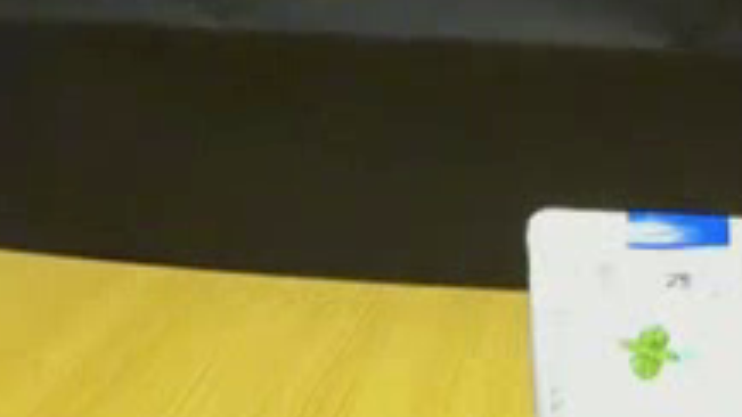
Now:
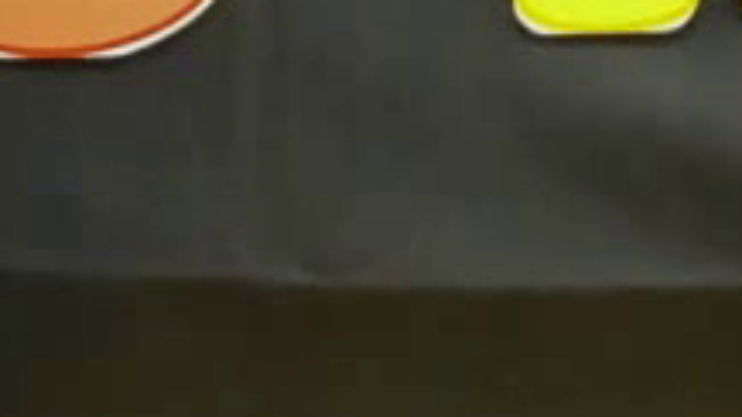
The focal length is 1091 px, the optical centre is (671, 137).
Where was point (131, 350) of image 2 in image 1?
[42, 98]
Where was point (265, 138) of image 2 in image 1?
out of view
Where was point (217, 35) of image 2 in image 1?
out of view
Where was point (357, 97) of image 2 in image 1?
out of view
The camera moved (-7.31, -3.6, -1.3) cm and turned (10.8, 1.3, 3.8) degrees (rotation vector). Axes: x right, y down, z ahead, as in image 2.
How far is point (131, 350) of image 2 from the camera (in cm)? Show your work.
In image 1: (42, 98)
Lens distortion: too large to triangulate
Depth ~ 59.6 cm
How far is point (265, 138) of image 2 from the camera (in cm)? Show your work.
In image 1: out of view, so can't triangulate
Depth ~ 60.9 cm
